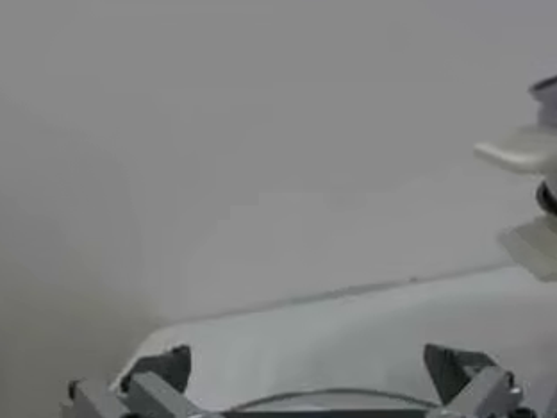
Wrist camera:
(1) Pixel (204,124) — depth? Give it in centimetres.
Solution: 68.1
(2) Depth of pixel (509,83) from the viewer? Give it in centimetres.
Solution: 64.5
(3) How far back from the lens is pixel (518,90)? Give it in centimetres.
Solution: 64.6
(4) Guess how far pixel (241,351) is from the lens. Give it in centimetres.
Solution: 60.6
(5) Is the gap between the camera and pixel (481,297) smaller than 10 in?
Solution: No
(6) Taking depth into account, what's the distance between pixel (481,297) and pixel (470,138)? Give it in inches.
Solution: 7.0
